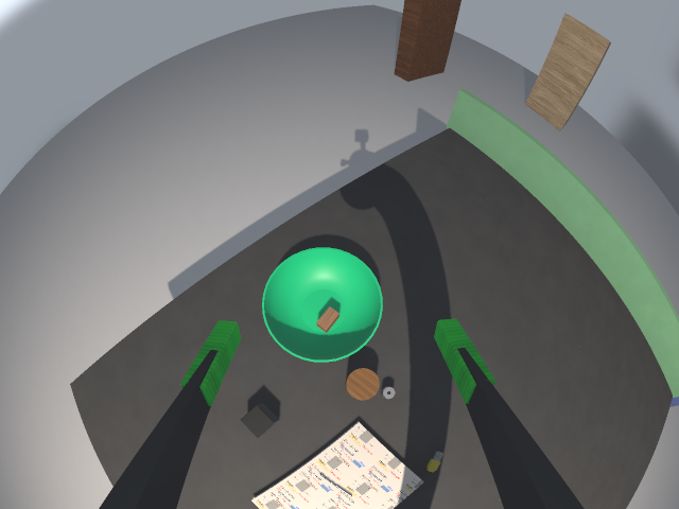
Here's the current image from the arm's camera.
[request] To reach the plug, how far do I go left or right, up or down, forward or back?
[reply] 15 cm right / 34 cm down / 9 cm forward
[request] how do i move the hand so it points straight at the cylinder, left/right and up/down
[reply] 3 cm right / 22 cm down
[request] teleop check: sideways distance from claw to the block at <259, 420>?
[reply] 11 cm left
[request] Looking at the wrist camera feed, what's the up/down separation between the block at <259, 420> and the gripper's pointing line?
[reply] 27 cm down
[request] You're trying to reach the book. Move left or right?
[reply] right
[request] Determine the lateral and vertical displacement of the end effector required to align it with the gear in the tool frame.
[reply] 8 cm right / 26 cm down
